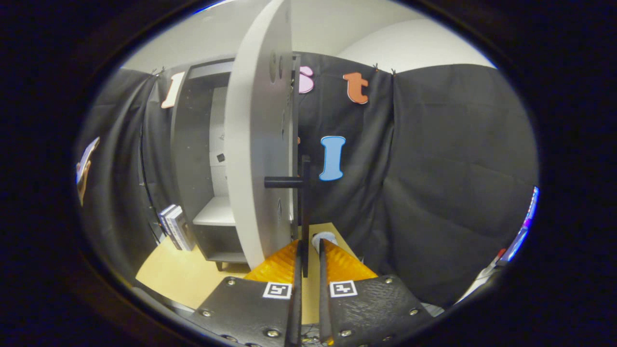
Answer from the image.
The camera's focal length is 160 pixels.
Find the real distance, not the image one, between the point at (369, 282) and the point at (353, 271). Use mm.

Roughly 19 millimeters

Find the real distance, not the image one, between the point at (341, 289) and the point at (236, 114). Use mm.

Roughly 112 millimeters

Find the real distance, not the image one, between the point at (337, 288) and the point at (246, 287). Use mm.

Roughly 45 millimeters

How far from the camera would you say the point at (369, 282) is (mm)?

Roughly 61 millimeters

Compute the depth of the point at (353, 271) in camera coordinates. Use mm.

Roughly 79 millimeters

What's the range from the camera to the point at (246, 287) (mm)?

Roughly 56 millimeters

